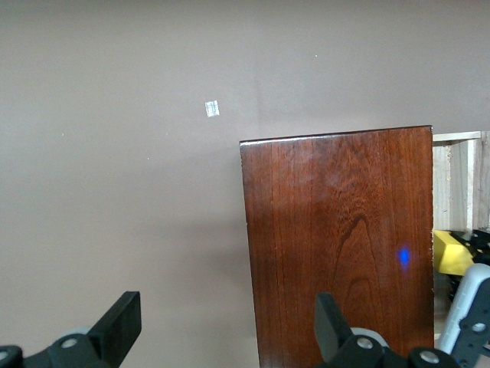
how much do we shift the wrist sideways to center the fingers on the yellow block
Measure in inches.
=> Roughly 13 inches to the right for the yellow block.
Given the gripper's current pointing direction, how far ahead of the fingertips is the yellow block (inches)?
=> About 11 inches along the axis.
